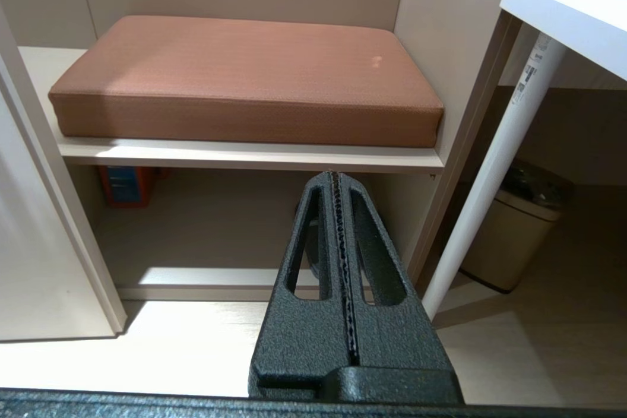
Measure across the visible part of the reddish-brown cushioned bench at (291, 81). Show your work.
Physical size ≈ 66.9 cm
Opposite edges: (63, 74), (431, 86)
Size in pixels = √((431 - 63)² + (86 - 74)²) = 368 px
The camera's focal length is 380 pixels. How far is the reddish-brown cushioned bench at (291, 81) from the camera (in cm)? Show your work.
Distance = focal length × physical size / size in pixels = 380 × 66.9 / 368 = 69.1 cm
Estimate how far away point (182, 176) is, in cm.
116.8
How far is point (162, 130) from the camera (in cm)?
67.8
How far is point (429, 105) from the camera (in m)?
0.675
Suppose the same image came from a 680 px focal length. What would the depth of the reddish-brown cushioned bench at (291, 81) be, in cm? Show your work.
Distance = focal length × physical size / size in pixels = 680 × 66.9 / 368 = 123.6 cm
